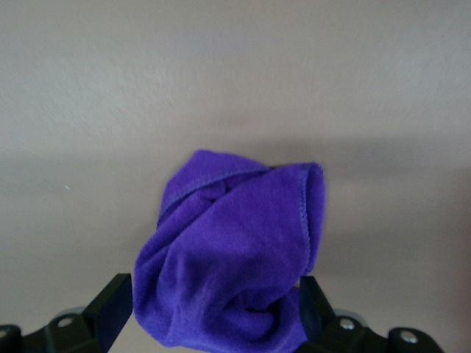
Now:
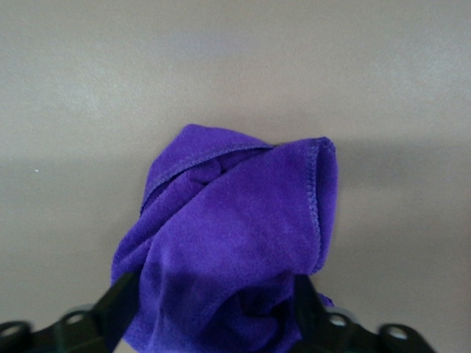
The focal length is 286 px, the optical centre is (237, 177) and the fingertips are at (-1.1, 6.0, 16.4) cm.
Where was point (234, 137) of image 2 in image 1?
[237, 161]
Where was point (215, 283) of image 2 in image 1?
[222, 285]
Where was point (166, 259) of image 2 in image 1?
[181, 264]
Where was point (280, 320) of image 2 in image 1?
[276, 315]
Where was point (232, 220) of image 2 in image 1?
[236, 232]
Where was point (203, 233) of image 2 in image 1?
[212, 243]
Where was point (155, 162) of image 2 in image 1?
[170, 181]
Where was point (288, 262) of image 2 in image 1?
[282, 267]
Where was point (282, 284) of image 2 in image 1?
[277, 285]
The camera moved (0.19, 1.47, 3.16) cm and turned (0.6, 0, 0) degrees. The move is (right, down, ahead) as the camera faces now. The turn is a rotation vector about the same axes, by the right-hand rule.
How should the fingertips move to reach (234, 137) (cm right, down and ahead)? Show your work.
In image 1: (237, 161)
Lens distortion: small
With the camera's turn undone = (237, 161) rotated by (-0.6, 0, 0) degrees = (237, 164)
Disparity in y = 164 - 137 = 27 px
Pixels from centre = 164 - 177 = -13 px
Depth = (focal length * move down - pixels from centre * move ahead) / disparity = (286 * 1.47 - (-13) * 3.16) / 27 = (420.42 - (-41.08)) / 27 = 461.5 / 27 = 17.1 cm
Right of the camera = (x - centre x) * depth / focal length = (234 - 237) * 17.1 / 286 = -0.2 cm
Down from the camera = (y - centre y) * depth / focal length = (137 - 177) * 17.1 / 286 = -2.4 cm
Offset = (right, down, depth) - fingertips = (-0.2, -2.4, 17.1) - (-1.1, 6.0, 16.4) = (0.9, -8.4, 0.7) cm
Would closing now pinch that exact spot? no
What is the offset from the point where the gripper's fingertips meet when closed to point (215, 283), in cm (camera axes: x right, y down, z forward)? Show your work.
In image 1: (222, 285)
Lens distortion: small
With the camera's turn undone = (222, 285) rotated by (-0.6, 0, 0) degrees = (222, 288)
Disparity in x = 222 - 215 = 7 px, too small to triangulate
Depth ~ 13.8 cm
Right of the camera = (x - centre x) * depth / focal length = (215 - 237) * 13.8 / 286 = -1.1 cm
Down from the camera = (y - centre y) * depth / focal length = (283 - 177) * 13.8 / 286 = 5.1 cm
Offset = (right, down, depth) - fingertips = (-1.1, 5.1, 13.8) - (-1.1, 6.0, 16.4) = (0.0, -0.9, -2.6) cm
Would closing now pinch that exact spot? maybe
